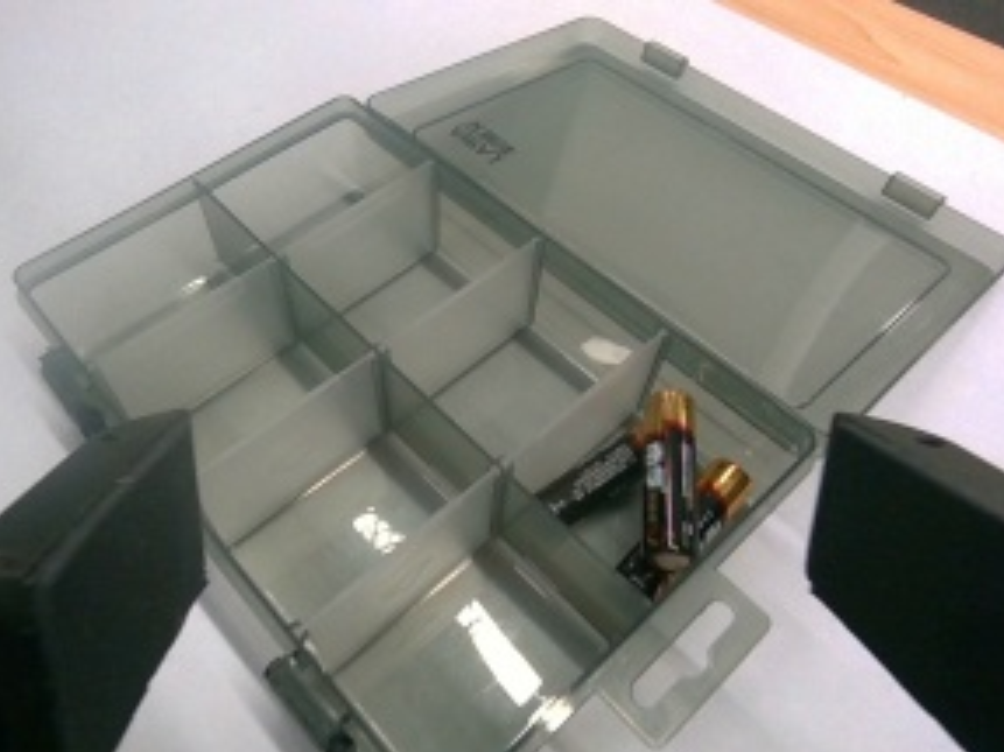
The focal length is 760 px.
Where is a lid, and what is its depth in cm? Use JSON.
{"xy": [795, 253], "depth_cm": 27.5}
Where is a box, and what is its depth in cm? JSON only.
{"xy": [529, 243], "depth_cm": 22.7}
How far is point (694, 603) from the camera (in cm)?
17.4
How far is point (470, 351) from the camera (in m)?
0.245
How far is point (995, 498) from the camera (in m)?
0.074
